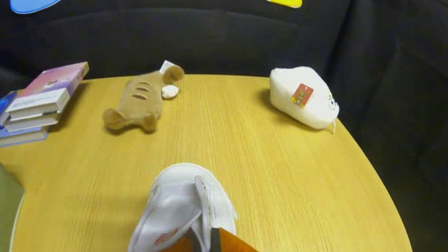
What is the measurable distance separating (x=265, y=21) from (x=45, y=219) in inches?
33.42

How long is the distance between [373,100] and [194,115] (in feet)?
2.230

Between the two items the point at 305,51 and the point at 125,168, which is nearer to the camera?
the point at 125,168

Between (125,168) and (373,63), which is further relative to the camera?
(373,63)

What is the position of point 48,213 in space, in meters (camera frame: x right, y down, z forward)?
(-0.286, 0.156, 0.238)

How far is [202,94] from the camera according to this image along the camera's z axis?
22.79 inches

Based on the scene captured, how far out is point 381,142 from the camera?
2.190ft

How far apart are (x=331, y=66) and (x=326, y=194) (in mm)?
745

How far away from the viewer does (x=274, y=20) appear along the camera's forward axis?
0.663 metres

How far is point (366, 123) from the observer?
28.91 inches

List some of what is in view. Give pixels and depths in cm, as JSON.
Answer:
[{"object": "wooden table", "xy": [283, 178], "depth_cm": 35.7}]

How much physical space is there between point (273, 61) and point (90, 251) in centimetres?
82.9

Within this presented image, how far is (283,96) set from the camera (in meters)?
0.473

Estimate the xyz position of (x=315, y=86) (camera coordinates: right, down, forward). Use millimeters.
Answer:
(200, -102, 434)

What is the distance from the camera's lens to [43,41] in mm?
501

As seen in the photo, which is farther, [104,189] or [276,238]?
[104,189]

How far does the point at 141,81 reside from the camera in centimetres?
48.9

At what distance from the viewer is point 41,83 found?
41.0 centimetres
